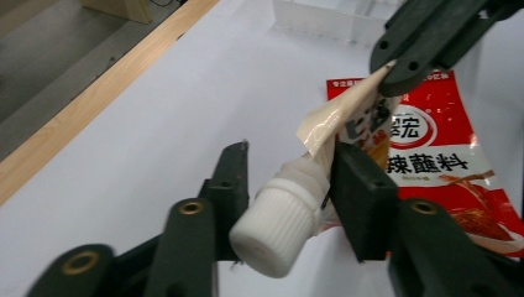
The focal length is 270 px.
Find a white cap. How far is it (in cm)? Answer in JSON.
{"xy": [277, 224], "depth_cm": 7.2}
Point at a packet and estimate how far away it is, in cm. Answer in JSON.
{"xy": [435, 163], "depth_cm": 28.4}
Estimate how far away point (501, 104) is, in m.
0.323
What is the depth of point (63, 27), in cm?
160.7
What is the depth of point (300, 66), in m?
0.391
